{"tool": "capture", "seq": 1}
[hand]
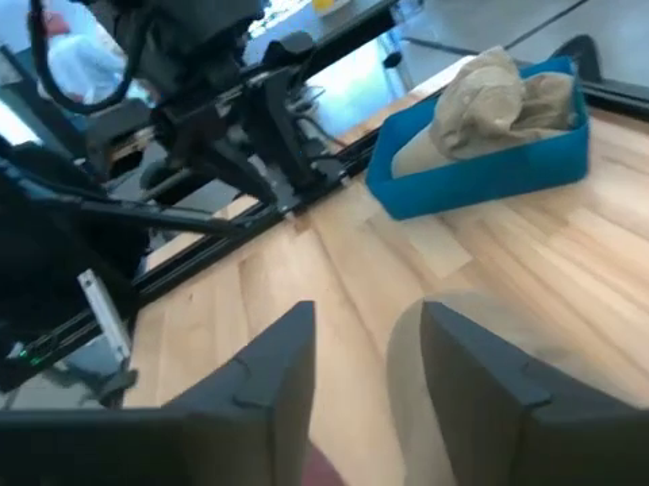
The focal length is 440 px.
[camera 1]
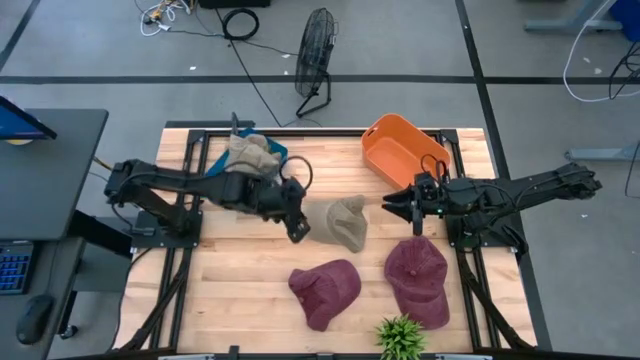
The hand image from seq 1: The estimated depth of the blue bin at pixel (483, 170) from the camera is 0.49 m.
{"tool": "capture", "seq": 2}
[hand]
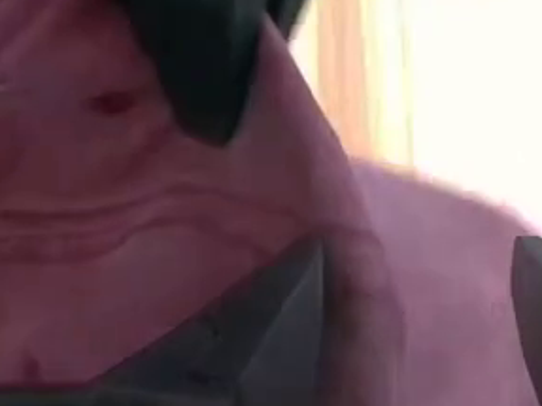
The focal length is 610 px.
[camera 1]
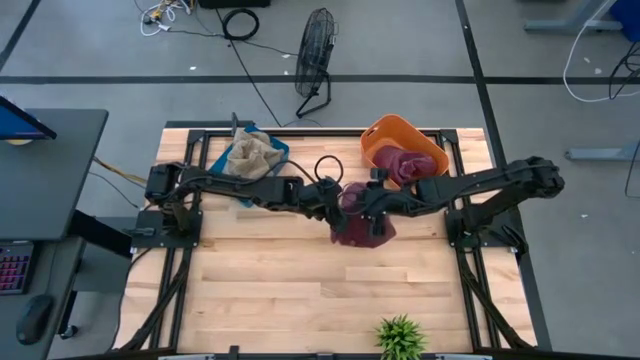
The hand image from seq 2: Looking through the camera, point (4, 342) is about 0.14 m away.
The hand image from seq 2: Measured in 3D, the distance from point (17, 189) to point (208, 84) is 0.05 m.
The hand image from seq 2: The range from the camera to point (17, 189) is 0.14 m.
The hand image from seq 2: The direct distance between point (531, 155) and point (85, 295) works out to 0.27 m.
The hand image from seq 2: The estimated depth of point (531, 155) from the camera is 0.33 m.
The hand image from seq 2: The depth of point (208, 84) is 0.11 m.
